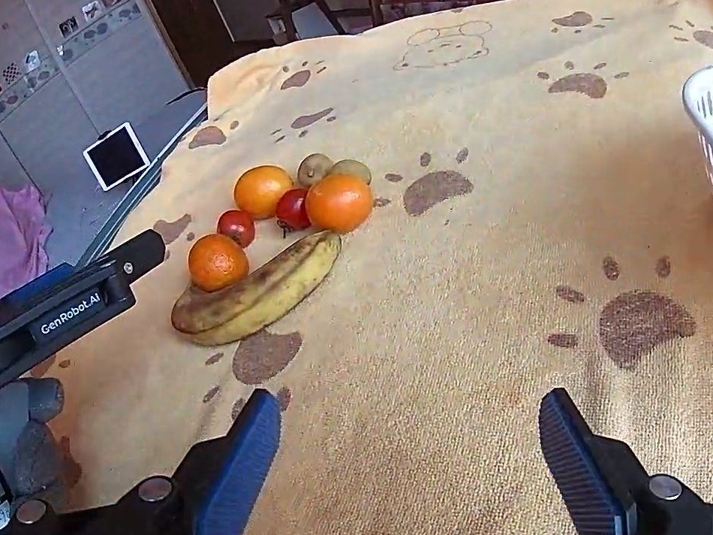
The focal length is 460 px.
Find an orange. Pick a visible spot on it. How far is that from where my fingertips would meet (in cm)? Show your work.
Where the fingertips would meet: pixel (409, 406), depth ≈ 12.9 cm
Orange: pixel (337, 201), depth ≈ 26.9 cm
Ahead = object depth − fingertip depth = 26.9 − 12.9 = 14.0 cm
Right of the fingertips ≈ -4.1 cm
Down from the fingertips ≈ -8.2 cm
Straight-line distance = √(ahead² + right² + down²) = √(14.0² + (-4.1)² + (-8.2)²) = 16.7 cm
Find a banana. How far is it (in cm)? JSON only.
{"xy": [221, 317], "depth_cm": 23.9}
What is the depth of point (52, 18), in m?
2.281
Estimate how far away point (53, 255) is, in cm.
132.7
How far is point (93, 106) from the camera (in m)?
2.813
